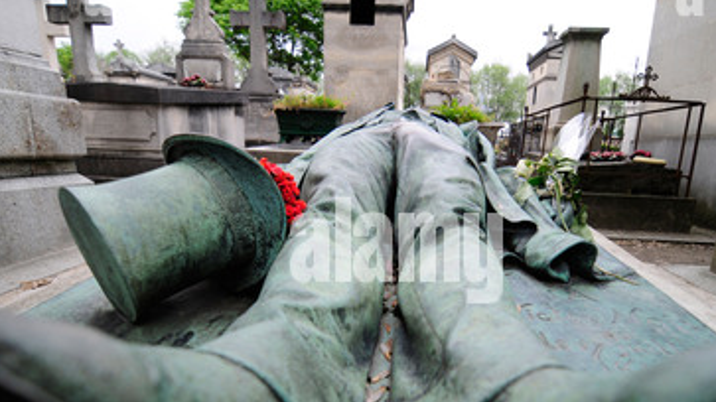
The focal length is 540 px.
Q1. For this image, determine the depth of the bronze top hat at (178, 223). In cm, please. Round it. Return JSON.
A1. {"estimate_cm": 46}

